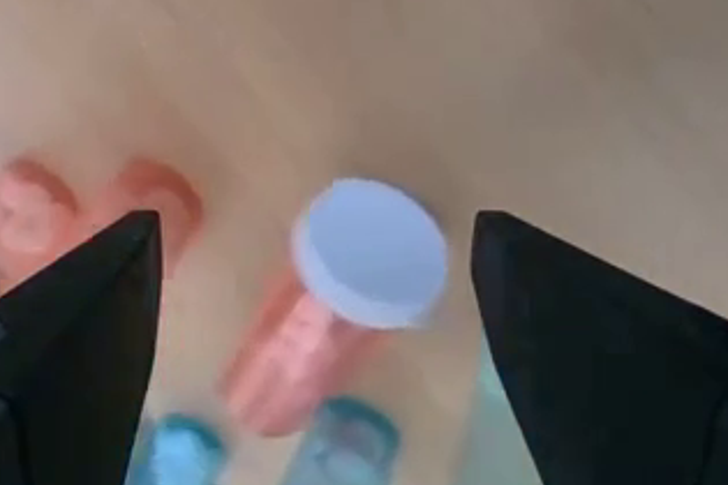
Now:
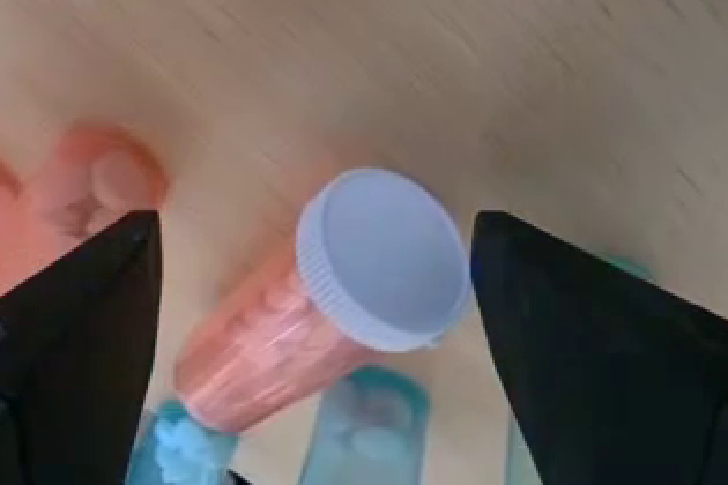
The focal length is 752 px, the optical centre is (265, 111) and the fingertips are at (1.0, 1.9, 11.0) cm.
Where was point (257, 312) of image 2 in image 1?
[279, 325]
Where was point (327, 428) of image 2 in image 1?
[306, 449]
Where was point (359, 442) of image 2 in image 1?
[334, 463]
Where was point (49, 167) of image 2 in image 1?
[105, 191]
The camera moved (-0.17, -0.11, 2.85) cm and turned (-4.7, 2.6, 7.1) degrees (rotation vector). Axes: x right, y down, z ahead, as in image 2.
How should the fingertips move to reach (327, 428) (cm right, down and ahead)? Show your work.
Same point in image 1: (306, 449)
Lens distortion: small
With the camera's turn undone = (306, 449) rotated by (4.7, -2.6, -7.1) degrees = (307, 371)
Disparity in y = 371 - 428 = -57 px
Pixels from centre = 371 - 111 = 260 px
Depth = (focal length × move down - pixels from centre × move ahead) / disparity = (752 × (-0.11) - 260 × 2.85) / (-57) = (-82.72 - 741) / (-57) = -823.72 / (-57) = 14.5 cm
Right of the camera = (x - centre x) × depth / focal length = (327 - 265) × 14.5 / 752 = 1.2 cm
Down from the camera = (y - centre y) × depth / focal length = (428 - 111) × 14.5 / 752 = 6.1 cm
From the fingertips = (right, down, depth) - fingertips = (1.2, 6.1, 14.5) - (1.0, 1.9, 11.0) = (0.2, 4.2, 3.5) cm
Would closing now pinch that exact spot? no
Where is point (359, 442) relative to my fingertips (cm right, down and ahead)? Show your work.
Same point in image 1: (334, 463)
Lens distortion: small
With the camera's turn undone = (334, 463) rotated by (4.7, -2.6, -7.1) degrees = (336, 381)
Disparity in y = 381 - 442 = -61 px
Pixels from centre = 381 - 111 = 270 px
Depth = (focal length × move down - pixels from centre × move ahead) / disparity = (752 × (-0.11) - 270 × 2.85) / (-61) = (-82.72 - 769.5) / (-61) = -852.22 / (-61) = 14.0 cm
Right of the camera = (x - centre x) × depth / focal length = (359 - 265) × 14.0 / 752 = 1.8 cm
Down from the camera = (y - centre y) × depth / focal length = (442 - 111) × 14.0 / 752 = 6.2 cm
From the fingertips = (right, down, depth) - fingertips = (1.8, 6.2, 14.0) - (1.0, 1.9, 11.0) = (0.8, 4.3, 3.0) cm
Would closing now pinch that exact spot? no
